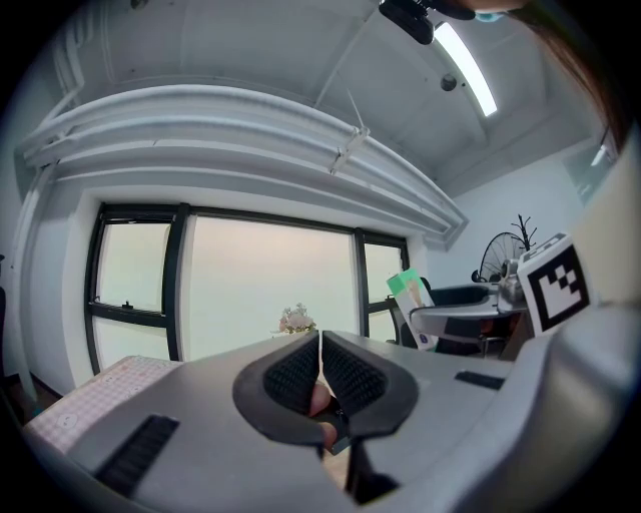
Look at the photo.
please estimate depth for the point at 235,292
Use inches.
43 inches

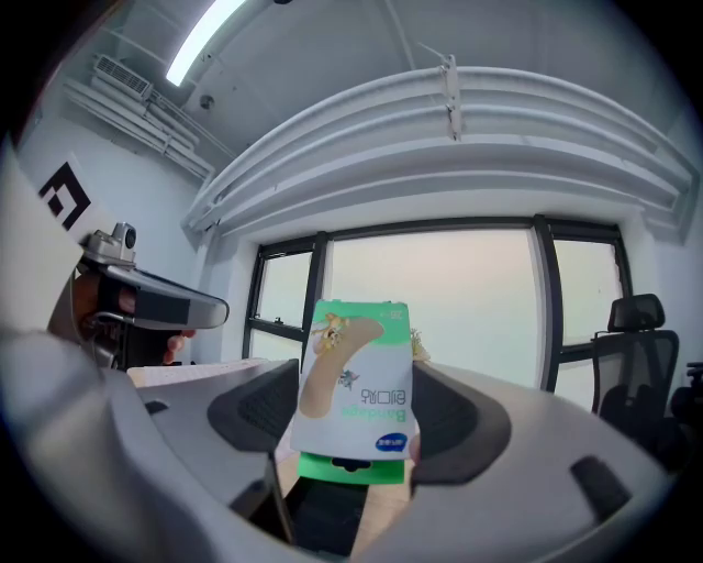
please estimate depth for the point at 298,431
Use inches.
3 inches

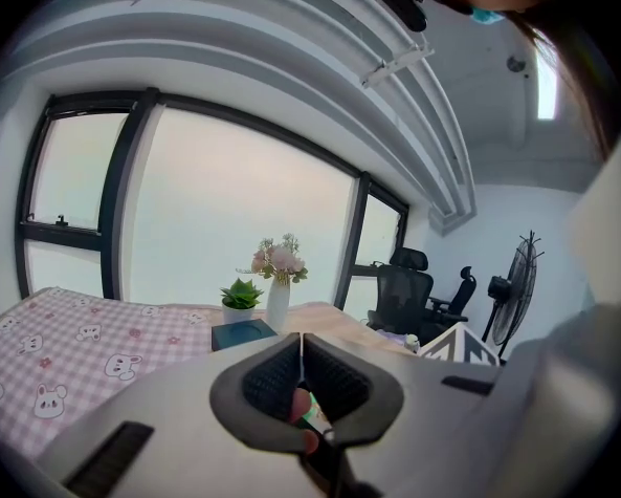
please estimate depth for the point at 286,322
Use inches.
23 inches

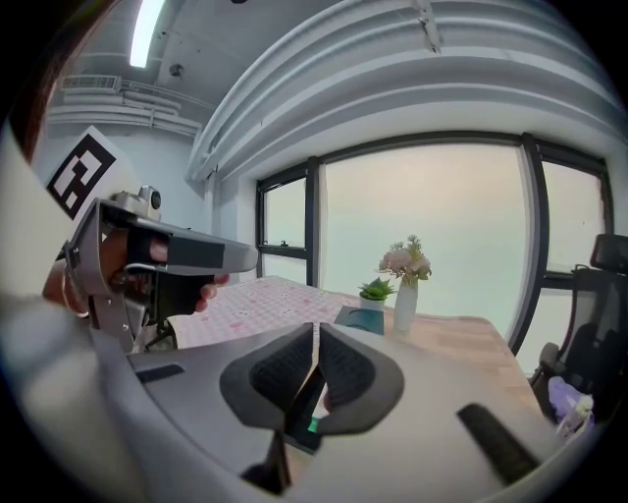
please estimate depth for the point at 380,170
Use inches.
39 inches

